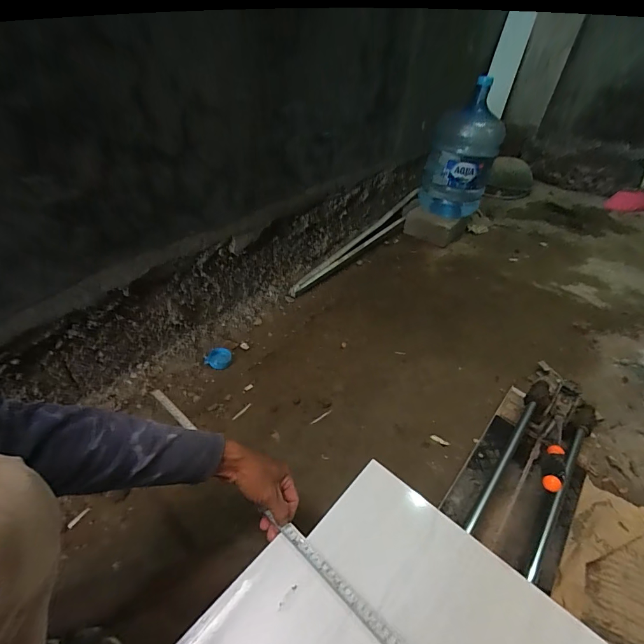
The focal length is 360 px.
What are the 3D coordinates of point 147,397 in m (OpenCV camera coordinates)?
(-0.408, 0.177, 0.852)

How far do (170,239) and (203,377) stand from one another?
0.35m

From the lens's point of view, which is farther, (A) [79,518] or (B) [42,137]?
(A) [79,518]

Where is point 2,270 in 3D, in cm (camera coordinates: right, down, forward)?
(-47.2, -7.6, 53.7)

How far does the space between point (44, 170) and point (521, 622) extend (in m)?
0.93

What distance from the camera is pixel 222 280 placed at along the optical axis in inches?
39.80

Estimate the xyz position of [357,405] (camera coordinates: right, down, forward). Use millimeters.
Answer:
(88, 206, 893)

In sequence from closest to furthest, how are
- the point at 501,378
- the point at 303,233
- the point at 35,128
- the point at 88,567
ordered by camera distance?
the point at 35,128 < the point at 88,567 < the point at 501,378 < the point at 303,233

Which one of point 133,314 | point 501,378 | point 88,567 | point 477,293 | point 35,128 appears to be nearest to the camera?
point 35,128

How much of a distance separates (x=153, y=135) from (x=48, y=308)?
36.7cm

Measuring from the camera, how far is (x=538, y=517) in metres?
0.69

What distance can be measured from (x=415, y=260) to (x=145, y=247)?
112.6 cm

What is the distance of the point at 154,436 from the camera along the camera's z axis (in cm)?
44.9

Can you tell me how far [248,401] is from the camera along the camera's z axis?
34.76 inches

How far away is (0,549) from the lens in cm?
21.4

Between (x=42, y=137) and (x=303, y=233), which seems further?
(x=303, y=233)

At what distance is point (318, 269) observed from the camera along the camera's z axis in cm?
132.5

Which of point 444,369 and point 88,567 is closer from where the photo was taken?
point 88,567

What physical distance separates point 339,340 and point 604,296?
1161 millimetres

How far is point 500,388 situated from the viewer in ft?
3.31

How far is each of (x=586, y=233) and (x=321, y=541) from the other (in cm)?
221.3

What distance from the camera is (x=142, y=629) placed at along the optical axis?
53.2cm

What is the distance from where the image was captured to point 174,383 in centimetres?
89.2
